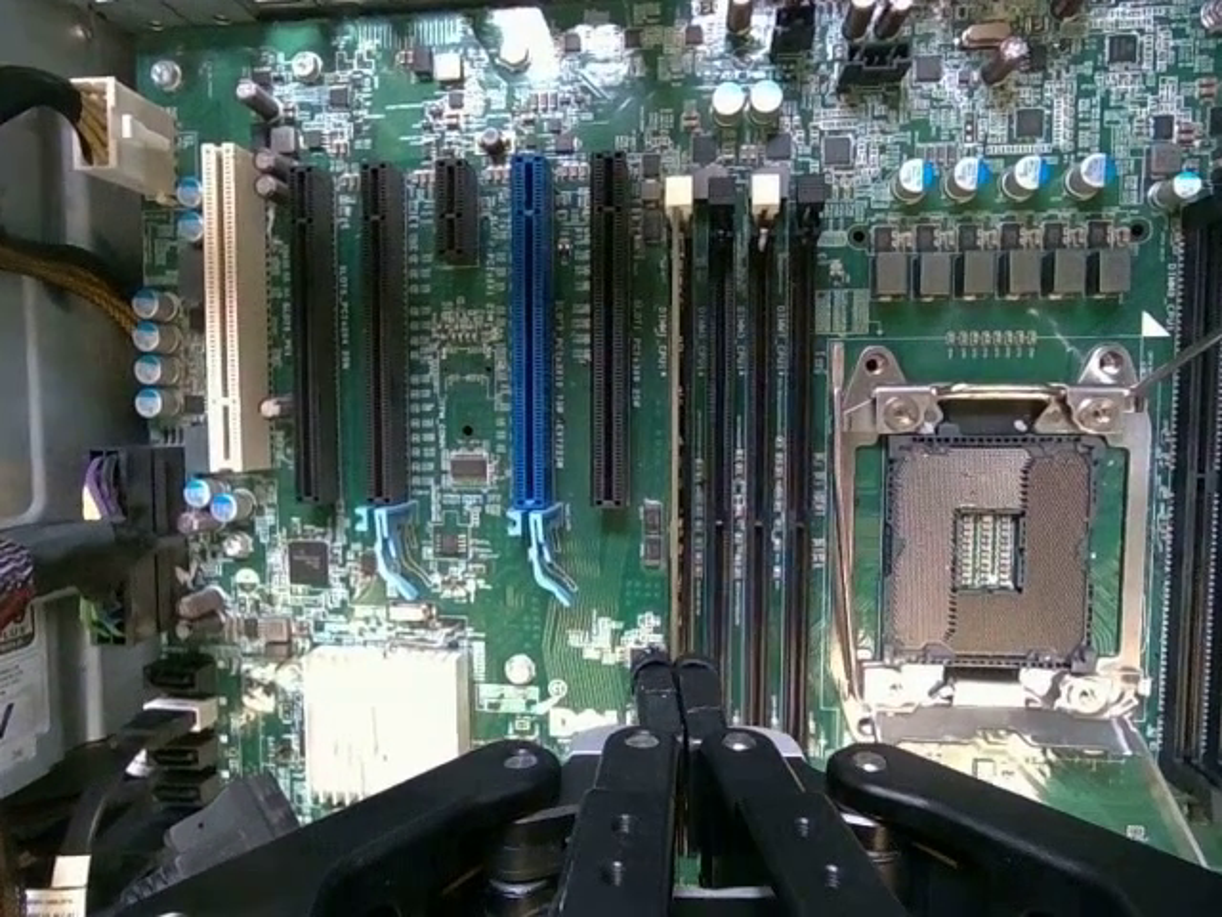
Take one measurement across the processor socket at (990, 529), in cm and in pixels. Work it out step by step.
Actual span ≈ 8.5 cm
Edge pixels: (989, 728), (992, 382)
Span in pixels = √((992 - 989)² + (728 - 382)²) = 346 px
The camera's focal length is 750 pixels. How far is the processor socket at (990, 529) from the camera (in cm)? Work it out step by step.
Depth = focal length × actual span / span in pixels = 750 × 8.5 / 346 = 18.4 cm
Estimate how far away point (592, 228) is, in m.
0.19
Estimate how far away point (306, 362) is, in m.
0.20
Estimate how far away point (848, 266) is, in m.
0.19
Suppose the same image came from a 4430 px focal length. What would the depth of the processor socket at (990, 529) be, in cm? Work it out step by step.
Depth = focal length × actual span / span in pixels = 4430 × 8.5 / 346 = 108.8 cm
